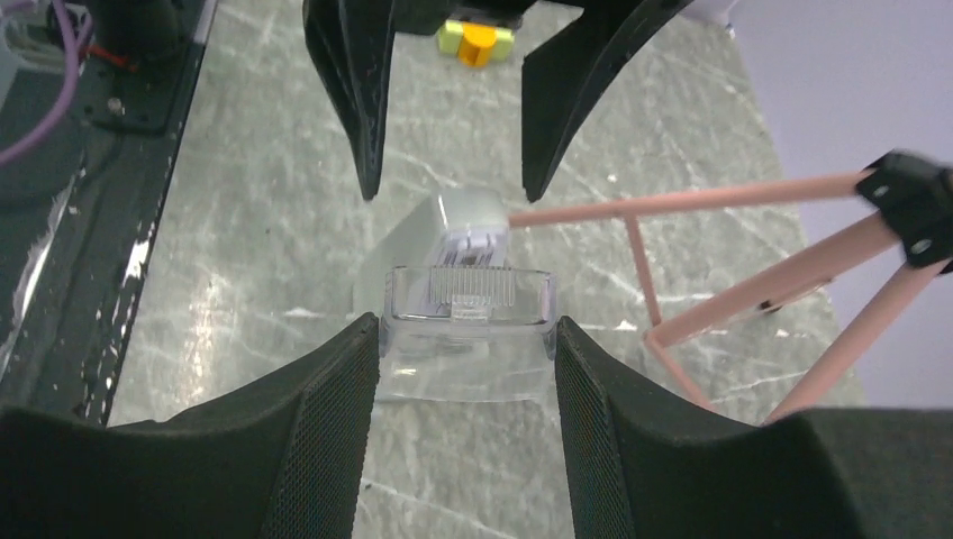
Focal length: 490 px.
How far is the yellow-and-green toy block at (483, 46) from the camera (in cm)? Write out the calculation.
Physical size ≈ 8.7 cm
Opposite edges: (437, 39), (510, 51)
Size in pixels = √((510 − 437)² + (51 − 39)²) = 74 px
Distance from the camera = focal length × physical size ÷ size in pixels = 490 × 8.7 ÷ 74 = 57.6 cm
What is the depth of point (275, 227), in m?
0.417
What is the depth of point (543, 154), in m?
0.244
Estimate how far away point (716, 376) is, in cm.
48.5
